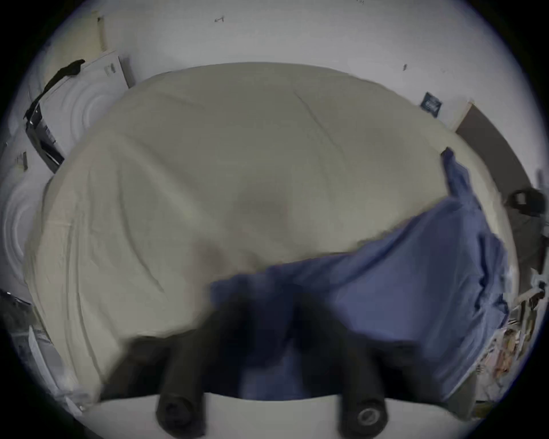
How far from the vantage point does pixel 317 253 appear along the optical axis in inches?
5.23

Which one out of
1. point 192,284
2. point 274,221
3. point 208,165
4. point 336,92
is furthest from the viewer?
point 336,92

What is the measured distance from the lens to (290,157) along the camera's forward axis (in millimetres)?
175

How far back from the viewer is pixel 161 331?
0.089 meters

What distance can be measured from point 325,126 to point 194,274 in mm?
255

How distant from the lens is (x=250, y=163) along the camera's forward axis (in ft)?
0.547

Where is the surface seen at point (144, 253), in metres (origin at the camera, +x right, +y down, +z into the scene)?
(-0.119, 0.031, 0.116)

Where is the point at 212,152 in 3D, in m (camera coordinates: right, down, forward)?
(-0.074, -0.081, 0.174)

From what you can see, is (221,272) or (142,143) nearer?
(221,272)

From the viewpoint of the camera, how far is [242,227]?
0.134 meters

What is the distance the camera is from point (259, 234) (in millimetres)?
132

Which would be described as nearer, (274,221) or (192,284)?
(192,284)

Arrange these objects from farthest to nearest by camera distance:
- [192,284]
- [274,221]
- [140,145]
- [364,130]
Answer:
1. [364,130]
2. [140,145]
3. [274,221]
4. [192,284]

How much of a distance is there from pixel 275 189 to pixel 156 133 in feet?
0.768

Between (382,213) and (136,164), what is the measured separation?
12.47 inches

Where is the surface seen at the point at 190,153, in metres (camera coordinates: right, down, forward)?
(-0.105, -0.082, 0.172)

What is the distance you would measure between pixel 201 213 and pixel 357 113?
0.339m

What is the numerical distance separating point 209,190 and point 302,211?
91 mm

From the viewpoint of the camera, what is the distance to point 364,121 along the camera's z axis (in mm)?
244

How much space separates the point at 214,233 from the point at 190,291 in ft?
0.170

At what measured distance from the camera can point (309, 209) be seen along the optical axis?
14.5 centimetres

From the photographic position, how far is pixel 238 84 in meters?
0.311

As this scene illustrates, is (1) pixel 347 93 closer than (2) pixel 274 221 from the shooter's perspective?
No
